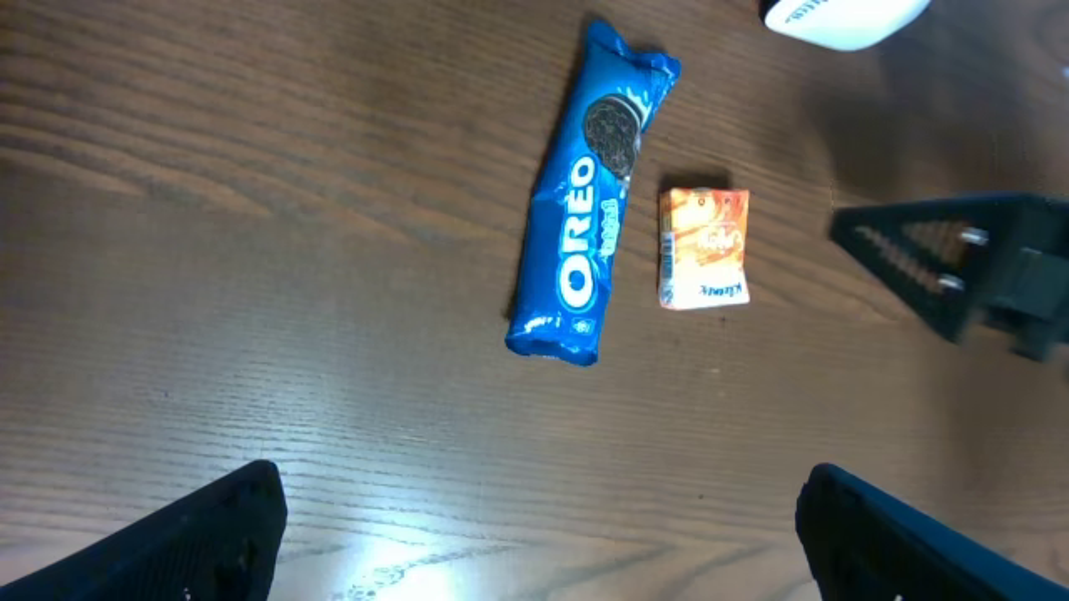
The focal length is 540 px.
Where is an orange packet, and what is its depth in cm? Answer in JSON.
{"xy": [704, 214], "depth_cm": 33.1}
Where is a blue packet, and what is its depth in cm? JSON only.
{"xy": [625, 82], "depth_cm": 31.0}
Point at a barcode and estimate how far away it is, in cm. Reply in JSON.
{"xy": [665, 236], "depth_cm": 33.8}
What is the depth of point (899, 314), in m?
0.42
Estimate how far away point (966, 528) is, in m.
0.46
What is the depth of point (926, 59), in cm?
40.8
